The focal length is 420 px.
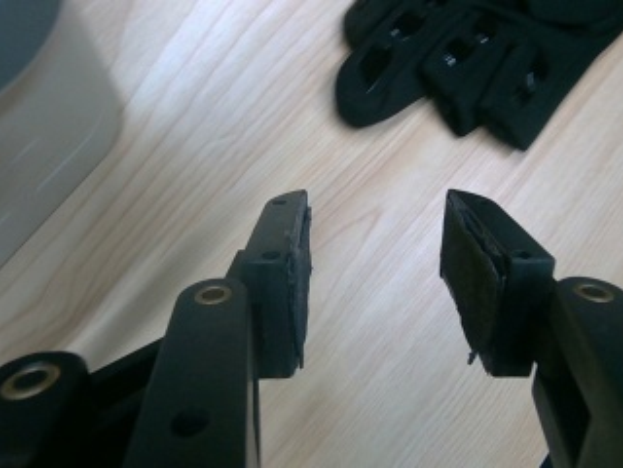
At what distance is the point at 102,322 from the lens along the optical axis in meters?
0.155

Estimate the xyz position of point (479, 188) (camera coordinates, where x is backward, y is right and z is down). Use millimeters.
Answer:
(-182, 75, -20)

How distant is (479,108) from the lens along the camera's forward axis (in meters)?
0.172

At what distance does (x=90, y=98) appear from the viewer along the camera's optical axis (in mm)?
129

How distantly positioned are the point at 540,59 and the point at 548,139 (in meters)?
0.036

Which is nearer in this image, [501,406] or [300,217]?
[300,217]

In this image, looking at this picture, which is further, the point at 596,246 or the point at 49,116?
the point at 596,246

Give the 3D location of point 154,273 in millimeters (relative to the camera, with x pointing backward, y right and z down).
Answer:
(-159, -57, 15)

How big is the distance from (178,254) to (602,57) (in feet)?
0.730

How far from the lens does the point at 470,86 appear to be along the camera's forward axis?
0.568 ft

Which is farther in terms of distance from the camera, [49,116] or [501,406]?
[501,406]

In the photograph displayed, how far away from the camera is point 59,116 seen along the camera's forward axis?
117 millimetres

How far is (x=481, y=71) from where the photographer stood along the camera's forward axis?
17.5 centimetres

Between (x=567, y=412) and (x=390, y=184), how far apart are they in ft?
0.398

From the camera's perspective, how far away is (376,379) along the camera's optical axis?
16.6cm

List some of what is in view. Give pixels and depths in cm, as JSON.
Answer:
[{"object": "empty grey plastic bin", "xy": [4, 125], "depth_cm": 10.0}]

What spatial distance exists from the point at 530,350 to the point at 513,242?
0.070 ft

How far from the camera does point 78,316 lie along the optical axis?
0.505 ft
